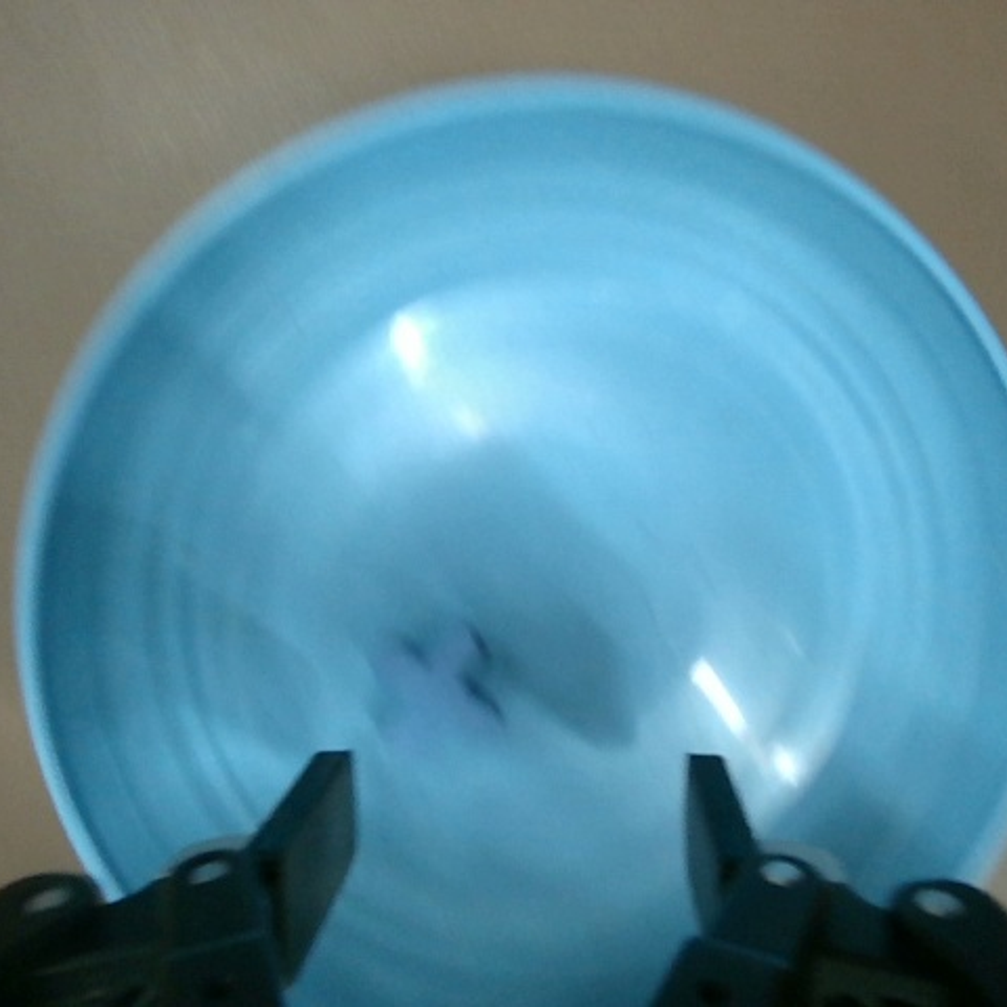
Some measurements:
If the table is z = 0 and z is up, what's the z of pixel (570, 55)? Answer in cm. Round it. It's 0 centimeters up.
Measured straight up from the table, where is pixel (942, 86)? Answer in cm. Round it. It's 0 centimeters up.
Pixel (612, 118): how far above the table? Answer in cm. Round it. It's 2 centimeters up.
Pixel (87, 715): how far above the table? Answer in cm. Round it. It's 2 centimeters up.
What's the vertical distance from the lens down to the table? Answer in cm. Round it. It's 18 centimeters up.
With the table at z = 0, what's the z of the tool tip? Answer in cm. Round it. I'd estimate 2 centimeters.
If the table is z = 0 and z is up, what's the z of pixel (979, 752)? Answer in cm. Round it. Its height is 2 centimeters.
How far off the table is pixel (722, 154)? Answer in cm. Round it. Its height is 2 centimeters.
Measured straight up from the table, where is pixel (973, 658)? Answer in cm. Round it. It's 2 centimeters up.
